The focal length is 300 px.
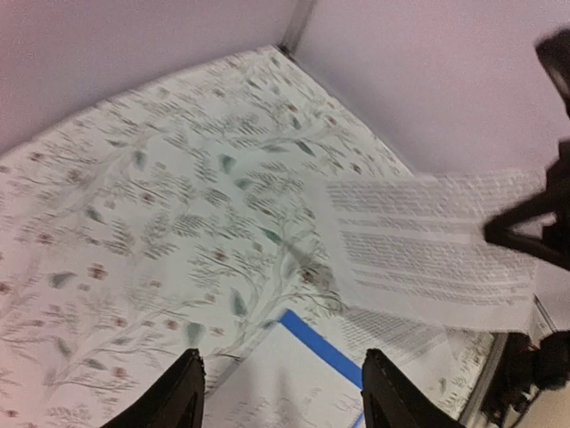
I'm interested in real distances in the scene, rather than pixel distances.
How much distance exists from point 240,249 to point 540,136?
0.502 meters

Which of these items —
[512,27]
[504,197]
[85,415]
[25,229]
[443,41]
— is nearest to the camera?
[504,197]

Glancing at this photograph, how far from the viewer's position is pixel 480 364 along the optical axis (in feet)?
1.229

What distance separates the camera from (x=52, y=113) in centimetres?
33.4

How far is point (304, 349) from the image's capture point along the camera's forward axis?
0.317 metres

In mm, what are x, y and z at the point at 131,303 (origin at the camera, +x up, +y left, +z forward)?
(-100, 160, 285)

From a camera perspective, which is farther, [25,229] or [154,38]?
[154,38]

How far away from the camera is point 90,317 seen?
0.261 metres

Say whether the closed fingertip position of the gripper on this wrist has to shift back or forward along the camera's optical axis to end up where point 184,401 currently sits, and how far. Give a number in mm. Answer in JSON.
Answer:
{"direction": "back", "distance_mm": 20}

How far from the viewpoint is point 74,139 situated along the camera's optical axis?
1.142 feet

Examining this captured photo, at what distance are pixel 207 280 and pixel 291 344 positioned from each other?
118 mm

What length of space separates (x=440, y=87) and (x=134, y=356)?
59.8 centimetres

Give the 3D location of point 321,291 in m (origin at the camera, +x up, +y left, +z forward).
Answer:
(-0.100, -0.048, 0.360)

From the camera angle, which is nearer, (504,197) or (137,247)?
(504,197)

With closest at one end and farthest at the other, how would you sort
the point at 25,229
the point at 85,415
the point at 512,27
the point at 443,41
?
the point at 85,415 → the point at 25,229 → the point at 512,27 → the point at 443,41

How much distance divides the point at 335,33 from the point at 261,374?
0.608 metres

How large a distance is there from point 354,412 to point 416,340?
0.137 metres

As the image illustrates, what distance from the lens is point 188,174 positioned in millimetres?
380

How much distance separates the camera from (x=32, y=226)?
0.279 meters

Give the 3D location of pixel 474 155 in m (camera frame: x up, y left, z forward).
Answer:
(0.098, -0.349, 0.472)

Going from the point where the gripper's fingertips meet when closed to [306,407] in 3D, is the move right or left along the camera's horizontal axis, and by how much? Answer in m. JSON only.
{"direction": "right", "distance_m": 0.026}

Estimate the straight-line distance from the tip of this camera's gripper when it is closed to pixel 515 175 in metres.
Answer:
0.176

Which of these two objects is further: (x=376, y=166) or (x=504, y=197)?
(x=376, y=166)

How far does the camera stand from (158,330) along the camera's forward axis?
0.282 metres

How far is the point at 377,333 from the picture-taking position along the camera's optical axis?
0.353m

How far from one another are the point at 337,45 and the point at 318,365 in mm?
574

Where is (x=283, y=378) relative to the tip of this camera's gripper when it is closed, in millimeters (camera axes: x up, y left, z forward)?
(-130, -1, 202)
